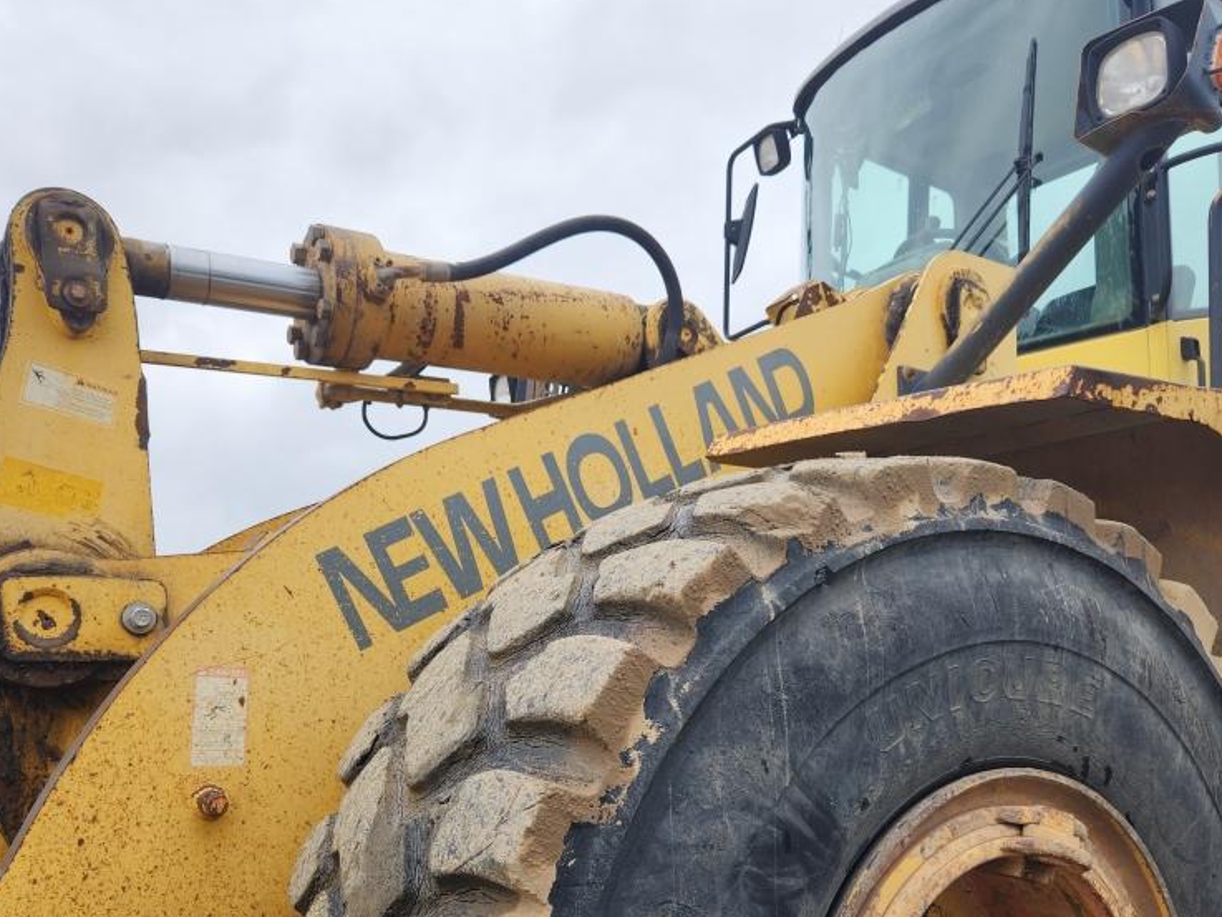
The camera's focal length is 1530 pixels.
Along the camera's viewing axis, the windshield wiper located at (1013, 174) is 153.3 in out.
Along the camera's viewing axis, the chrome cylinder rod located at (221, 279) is 126.4 in out.
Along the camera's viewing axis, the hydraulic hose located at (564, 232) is 125.7 in out.
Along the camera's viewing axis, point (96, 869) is 92.9 in out.
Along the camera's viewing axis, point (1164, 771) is 95.6 in out.
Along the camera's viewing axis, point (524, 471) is 111.2 in out.
